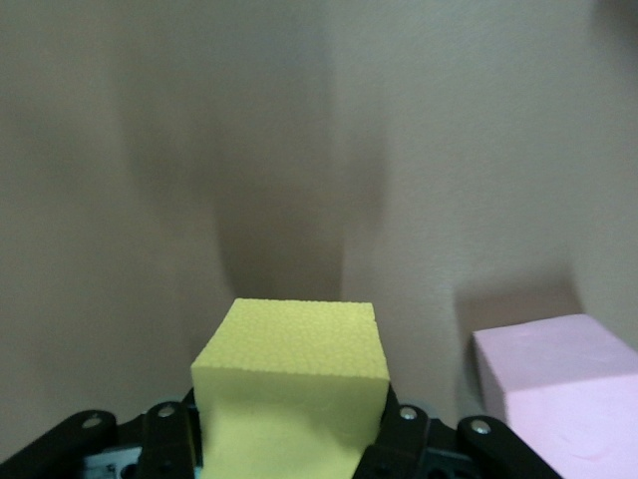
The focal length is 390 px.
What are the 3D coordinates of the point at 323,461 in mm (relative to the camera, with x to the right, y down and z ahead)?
(0, 67, 119)

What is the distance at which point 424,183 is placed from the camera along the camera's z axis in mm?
211

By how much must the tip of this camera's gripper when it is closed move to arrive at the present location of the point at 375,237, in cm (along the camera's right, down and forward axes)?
(4.1, -6.6, 5.7)

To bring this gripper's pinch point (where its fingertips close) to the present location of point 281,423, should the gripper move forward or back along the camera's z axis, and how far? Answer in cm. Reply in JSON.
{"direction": "back", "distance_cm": 4.9}

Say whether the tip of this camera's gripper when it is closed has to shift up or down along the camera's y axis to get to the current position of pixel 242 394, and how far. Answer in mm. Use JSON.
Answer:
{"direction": "up", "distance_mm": 17}

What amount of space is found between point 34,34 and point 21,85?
0.030m

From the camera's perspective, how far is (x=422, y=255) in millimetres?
221

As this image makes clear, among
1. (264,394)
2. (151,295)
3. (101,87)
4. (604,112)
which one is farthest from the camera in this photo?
(151,295)

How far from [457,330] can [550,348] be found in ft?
0.163

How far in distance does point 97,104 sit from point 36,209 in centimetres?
7.9

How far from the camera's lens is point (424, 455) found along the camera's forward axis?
0.096 metres

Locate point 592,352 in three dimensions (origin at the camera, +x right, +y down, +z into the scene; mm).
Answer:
(130, 53, 184)

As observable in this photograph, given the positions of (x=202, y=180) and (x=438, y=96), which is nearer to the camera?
(x=438, y=96)

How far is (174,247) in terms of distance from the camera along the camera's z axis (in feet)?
0.775

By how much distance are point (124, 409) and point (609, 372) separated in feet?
0.957

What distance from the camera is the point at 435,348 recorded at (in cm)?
23.3

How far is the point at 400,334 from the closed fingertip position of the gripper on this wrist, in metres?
0.090

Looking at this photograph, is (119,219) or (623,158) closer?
(623,158)

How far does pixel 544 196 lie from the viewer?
20.5 cm

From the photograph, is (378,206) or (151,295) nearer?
(378,206)

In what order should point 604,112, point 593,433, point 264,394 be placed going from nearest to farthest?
point 264,394, point 593,433, point 604,112

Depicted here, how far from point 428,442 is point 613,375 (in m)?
0.114

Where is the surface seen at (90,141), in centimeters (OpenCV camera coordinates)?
(-13.6, -6.0, 22.5)

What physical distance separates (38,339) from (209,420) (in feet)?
0.718

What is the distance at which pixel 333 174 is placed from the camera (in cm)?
21.5

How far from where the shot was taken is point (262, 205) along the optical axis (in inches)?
8.81

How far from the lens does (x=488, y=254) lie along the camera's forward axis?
8.51 inches
